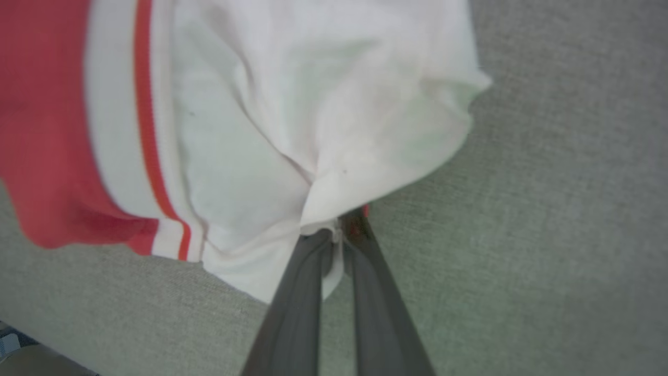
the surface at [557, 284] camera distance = 9.2 centimeters.
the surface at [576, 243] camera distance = 9.1 centimeters.
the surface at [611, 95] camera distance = 8.4 centimeters.
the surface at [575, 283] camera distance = 9.2 centimeters.
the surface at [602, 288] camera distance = 9.1 centimeters.
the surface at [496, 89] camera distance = 8.4 centimeters.
